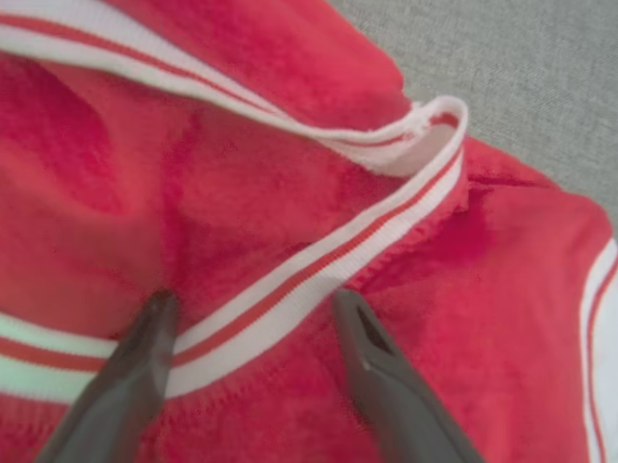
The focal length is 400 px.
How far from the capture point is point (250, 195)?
0.333 ft

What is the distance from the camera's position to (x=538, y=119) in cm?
18.4

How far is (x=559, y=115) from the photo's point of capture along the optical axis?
188mm

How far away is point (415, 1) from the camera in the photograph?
0.575ft

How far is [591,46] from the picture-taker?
198mm

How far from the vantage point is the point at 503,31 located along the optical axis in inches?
7.27

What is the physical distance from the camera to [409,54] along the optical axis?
0.170 metres

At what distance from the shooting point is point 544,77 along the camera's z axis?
0.189 m

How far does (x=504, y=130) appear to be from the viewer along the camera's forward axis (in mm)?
177
